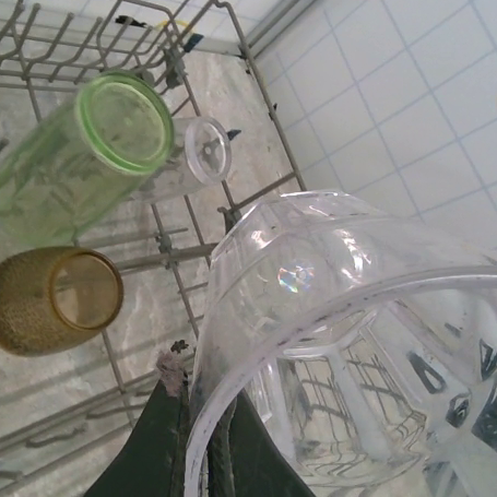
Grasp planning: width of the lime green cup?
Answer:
About 6.5 cm.
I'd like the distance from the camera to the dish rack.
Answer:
About 46.2 cm.
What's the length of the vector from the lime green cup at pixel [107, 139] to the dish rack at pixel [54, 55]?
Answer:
About 29.3 cm.
